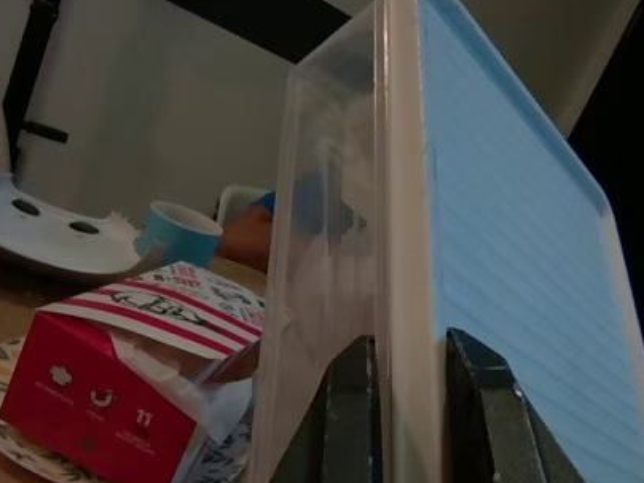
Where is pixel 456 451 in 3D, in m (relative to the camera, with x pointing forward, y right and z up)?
(0.088, 0.019, -0.030)

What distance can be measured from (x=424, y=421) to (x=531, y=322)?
0.089 metres

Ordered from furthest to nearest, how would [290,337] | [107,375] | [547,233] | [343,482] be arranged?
[107,375] > [547,233] > [290,337] > [343,482]

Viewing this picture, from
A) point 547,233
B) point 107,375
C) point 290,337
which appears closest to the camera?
point 290,337

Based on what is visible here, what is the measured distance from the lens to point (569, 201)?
0.795 feet

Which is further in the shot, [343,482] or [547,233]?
[547,233]

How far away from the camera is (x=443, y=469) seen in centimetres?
8.6

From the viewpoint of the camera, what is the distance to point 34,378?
38.4cm

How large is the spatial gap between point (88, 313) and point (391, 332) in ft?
1.056

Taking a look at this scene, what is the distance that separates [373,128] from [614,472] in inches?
4.76

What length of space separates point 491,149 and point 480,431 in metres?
0.130

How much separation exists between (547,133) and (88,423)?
0.299 metres

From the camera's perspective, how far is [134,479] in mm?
378

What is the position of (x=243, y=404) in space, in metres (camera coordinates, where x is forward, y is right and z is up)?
(0.413, -0.051, -0.105)

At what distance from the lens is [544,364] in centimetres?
16.7

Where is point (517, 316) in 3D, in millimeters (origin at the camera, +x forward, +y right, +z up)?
(163, 50, -20)

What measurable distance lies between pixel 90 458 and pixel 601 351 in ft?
0.991

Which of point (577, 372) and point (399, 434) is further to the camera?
point (577, 372)

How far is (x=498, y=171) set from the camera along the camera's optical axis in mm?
191

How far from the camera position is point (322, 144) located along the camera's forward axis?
0.560 ft

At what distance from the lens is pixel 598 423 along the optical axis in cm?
18.2

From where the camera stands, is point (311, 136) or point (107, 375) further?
point (107, 375)

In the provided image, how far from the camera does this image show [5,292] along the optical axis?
0.570 m
